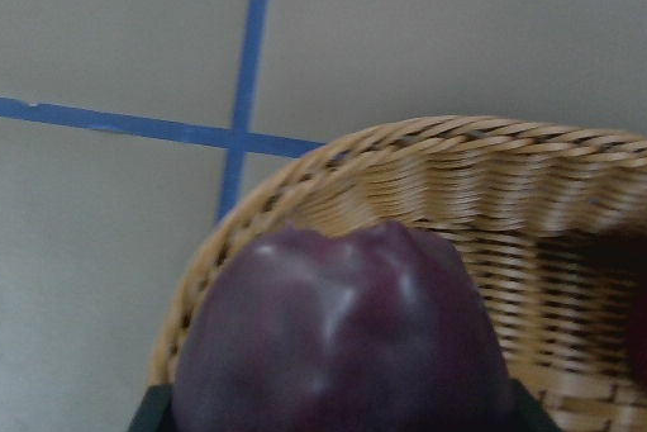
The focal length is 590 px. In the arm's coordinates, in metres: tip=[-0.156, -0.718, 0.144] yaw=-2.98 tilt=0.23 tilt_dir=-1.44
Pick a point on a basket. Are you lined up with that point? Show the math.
Basket: at (561, 217)
Going straight down, the gripper lands at: (330, 403)
Offset right in the image ~ 0.117 m
Offset up in the image ~ 0.056 m
Image right, in the arm's axes = (cos(yaw), sin(yaw)) = (cos(-2.98), sin(-2.98)) = (-0.987, -0.161)
Image up, in the arm's axes = (-sin(yaw), cos(yaw)) = (0.161, -0.987)
Move = offset right * image right + offset up * image up = 0.117 * (-0.987, -0.161) + 0.056 * (0.161, -0.987) = (-0.106, -0.074) m
Goal = tip + move = (-0.156, -0.718) + (-0.106, -0.074) = (-0.262, -0.792) m
Length of the move = sqrt((-0.106)**2 + (-0.074)**2) = 0.129 m
Lined up (within 0.02 m)? 0.129 >= 0.02, so no
